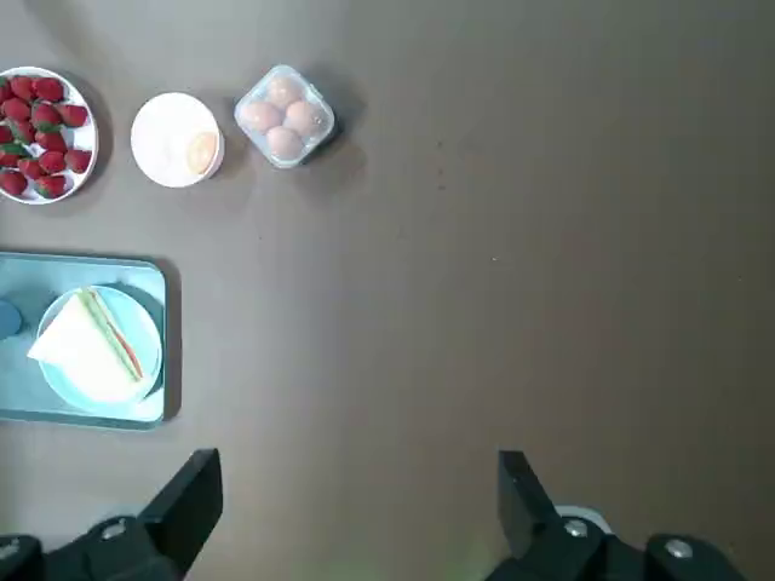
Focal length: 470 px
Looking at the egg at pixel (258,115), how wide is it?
Looks like 50mm.
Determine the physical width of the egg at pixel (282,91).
Best guess: 37mm.
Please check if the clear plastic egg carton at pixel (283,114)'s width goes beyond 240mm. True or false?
False
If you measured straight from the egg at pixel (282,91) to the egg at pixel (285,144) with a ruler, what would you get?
Around 64mm, point to point.
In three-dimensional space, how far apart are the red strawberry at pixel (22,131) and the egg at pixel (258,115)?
It comes to 339mm.
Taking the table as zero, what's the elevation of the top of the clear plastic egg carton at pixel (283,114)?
Its top is 57mm up.
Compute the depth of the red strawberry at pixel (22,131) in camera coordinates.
It's 631mm away.
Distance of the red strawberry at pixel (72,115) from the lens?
It's about 632mm away.
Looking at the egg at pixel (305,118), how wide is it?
The egg at pixel (305,118): about 50mm.
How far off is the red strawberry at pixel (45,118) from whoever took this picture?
Around 622mm.
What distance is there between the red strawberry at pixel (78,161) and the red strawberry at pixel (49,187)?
That's roughly 52mm.
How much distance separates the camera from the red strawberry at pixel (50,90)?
The camera is 623mm from the red strawberry at pixel (50,90).
